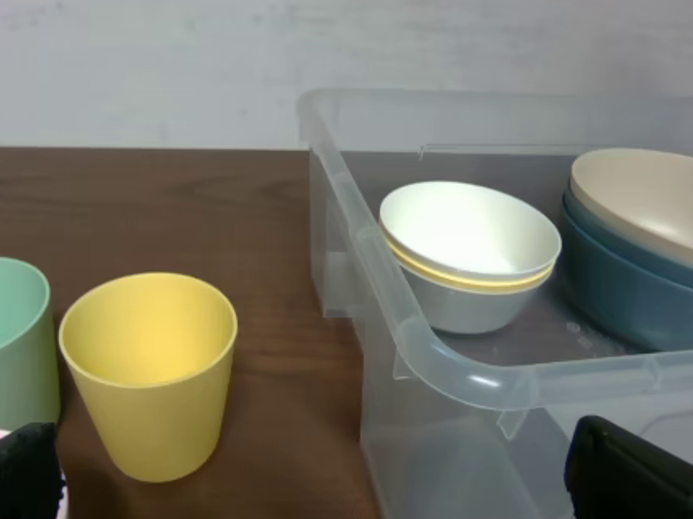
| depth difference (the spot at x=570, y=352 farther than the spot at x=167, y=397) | 0.157 m |
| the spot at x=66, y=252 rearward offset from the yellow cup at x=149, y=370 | 0.126 m |
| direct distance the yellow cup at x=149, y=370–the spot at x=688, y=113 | 0.440 m |
